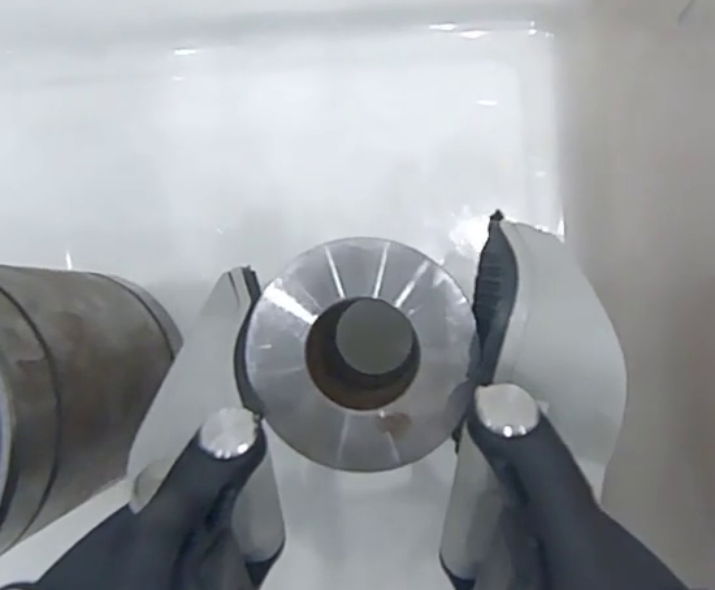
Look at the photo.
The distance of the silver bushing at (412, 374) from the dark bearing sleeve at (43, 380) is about 2.3 in.
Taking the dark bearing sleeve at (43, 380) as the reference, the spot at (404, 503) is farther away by 2.2 in.
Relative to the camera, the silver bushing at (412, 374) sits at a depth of 4.0 in.
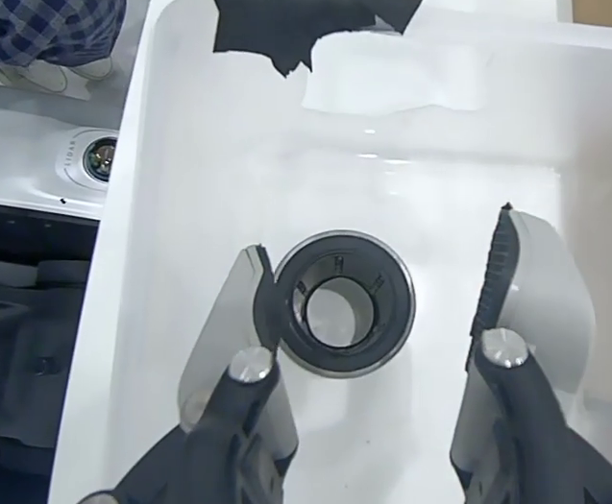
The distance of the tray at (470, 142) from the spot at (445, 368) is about 4.5 in.
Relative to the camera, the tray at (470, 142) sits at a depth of 8.7 in.
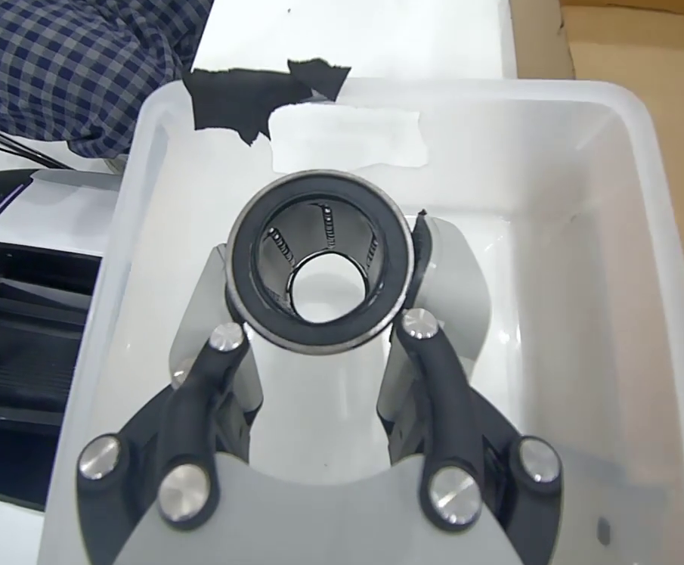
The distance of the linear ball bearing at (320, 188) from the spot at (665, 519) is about 5.5 in.
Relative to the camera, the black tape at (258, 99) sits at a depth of 5.4 in.
